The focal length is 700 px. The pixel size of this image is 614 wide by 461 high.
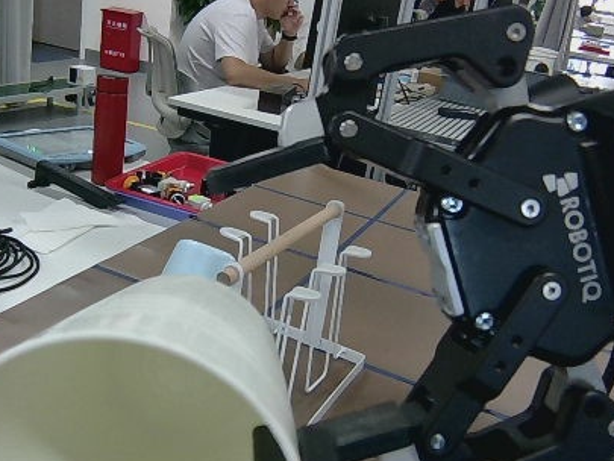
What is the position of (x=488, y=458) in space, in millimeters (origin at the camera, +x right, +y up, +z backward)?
(58, -73, -231)

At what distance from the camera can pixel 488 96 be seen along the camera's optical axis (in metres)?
0.217

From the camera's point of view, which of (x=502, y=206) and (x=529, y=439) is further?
(x=529, y=439)

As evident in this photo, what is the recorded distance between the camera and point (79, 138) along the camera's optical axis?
1.556 m

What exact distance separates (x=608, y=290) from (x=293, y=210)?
103.1 centimetres

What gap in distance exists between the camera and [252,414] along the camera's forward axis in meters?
0.198

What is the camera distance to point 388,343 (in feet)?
2.810

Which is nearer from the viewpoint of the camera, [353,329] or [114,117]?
[353,329]

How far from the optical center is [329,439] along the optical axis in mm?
151

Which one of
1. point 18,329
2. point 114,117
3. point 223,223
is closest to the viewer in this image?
point 18,329

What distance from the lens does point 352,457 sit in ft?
0.739

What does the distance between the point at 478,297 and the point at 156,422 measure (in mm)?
102

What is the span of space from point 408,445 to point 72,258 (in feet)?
3.088

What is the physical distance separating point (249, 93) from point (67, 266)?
61.73 inches

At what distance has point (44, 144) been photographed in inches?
58.08

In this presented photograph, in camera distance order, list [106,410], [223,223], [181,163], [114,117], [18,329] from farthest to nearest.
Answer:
[181,163]
[114,117]
[223,223]
[18,329]
[106,410]

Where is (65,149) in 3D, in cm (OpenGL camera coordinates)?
(-51.7, 17.4, -147.3)

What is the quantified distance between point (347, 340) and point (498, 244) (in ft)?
2.124

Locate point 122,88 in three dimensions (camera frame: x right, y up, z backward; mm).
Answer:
(-361, 277, -1345)

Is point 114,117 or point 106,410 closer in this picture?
point 106,410

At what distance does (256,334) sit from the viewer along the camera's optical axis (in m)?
0.187

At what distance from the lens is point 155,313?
0.163m
